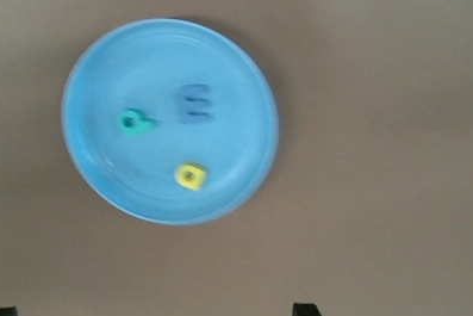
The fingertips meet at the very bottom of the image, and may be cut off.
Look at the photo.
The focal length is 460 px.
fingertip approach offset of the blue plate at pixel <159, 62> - 0.270 metres
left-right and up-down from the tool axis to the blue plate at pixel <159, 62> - 0.016 metres to the left; 0.109 metres up
